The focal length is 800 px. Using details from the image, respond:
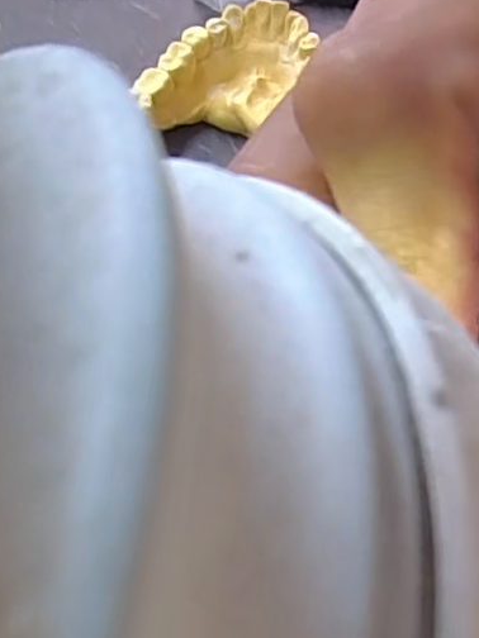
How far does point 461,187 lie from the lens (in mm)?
92

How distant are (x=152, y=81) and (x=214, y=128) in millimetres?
24

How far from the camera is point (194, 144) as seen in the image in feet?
0.78

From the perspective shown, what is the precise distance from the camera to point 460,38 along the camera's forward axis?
10.3 centimetres

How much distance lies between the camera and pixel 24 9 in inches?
11.26

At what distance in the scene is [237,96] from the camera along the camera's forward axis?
0.23 metres

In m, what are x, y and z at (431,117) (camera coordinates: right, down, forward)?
(0.022, -0.023, 0.088)

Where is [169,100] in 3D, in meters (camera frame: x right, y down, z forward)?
(-0.020, -0.064, 0.231)

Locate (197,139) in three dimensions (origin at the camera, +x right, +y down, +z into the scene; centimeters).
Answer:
(-1.3, -5.4, 23.8)

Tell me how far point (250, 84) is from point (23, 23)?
9.8 cm

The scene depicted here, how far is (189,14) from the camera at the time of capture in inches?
11.03

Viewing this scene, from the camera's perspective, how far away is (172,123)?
235mm

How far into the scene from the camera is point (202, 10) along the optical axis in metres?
0.28

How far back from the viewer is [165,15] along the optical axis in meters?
0.28
